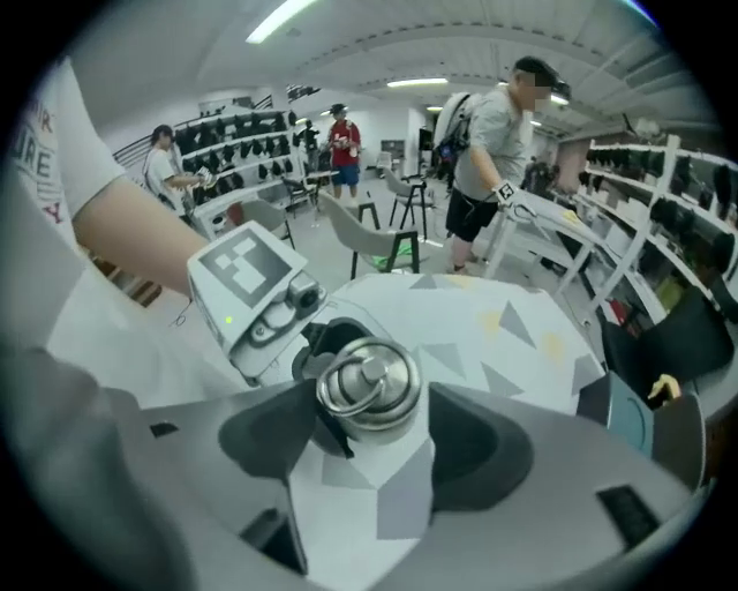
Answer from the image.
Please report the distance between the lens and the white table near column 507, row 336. 245 millimeters
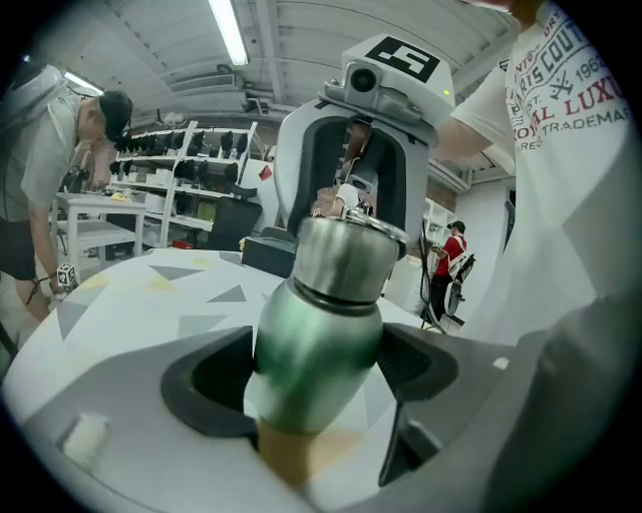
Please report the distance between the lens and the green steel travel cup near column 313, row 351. 74 millimeters
